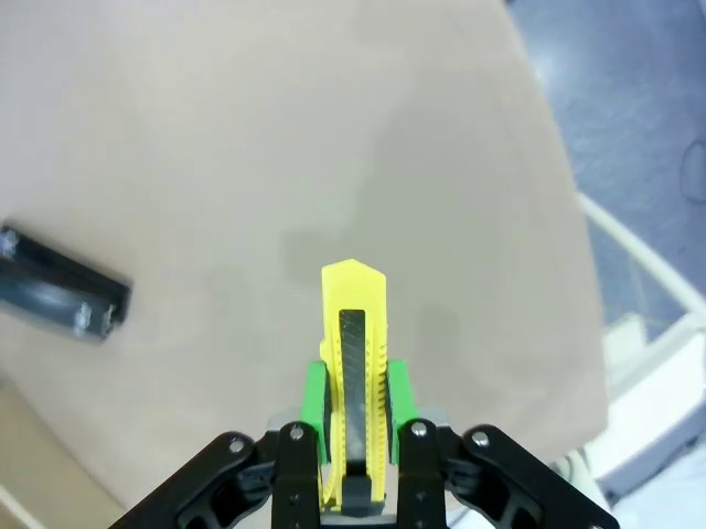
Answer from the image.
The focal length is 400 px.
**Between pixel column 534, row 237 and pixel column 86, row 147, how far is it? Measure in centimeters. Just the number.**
27.2

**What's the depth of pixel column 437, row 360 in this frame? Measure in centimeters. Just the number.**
25.0

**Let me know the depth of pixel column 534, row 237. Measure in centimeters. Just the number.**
22.1

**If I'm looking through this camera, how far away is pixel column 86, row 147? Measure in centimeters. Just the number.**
18.9

